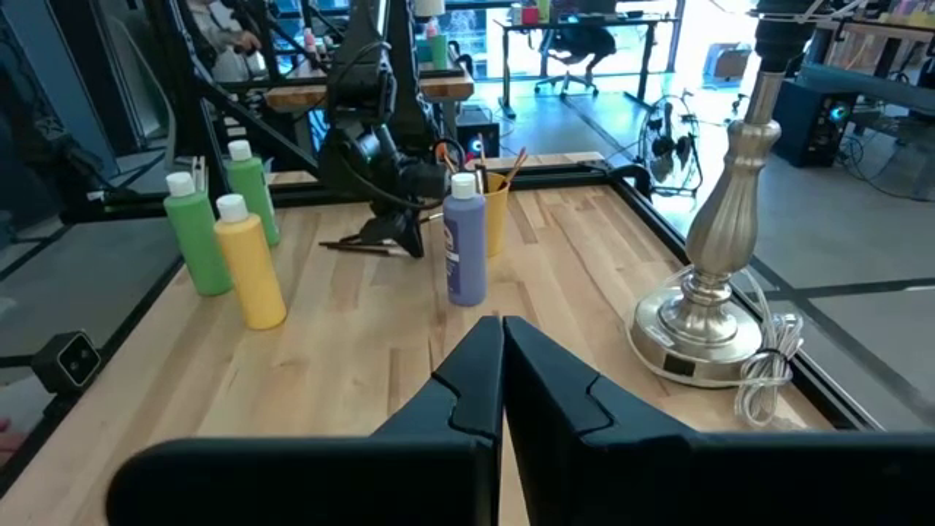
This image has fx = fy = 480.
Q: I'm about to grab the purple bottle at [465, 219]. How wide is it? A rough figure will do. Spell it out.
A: Five centimetres.
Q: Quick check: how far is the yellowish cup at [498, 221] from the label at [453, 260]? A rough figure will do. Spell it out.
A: Thirteen centimetres.
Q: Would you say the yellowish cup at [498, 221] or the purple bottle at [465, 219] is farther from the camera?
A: The yellowish cup.
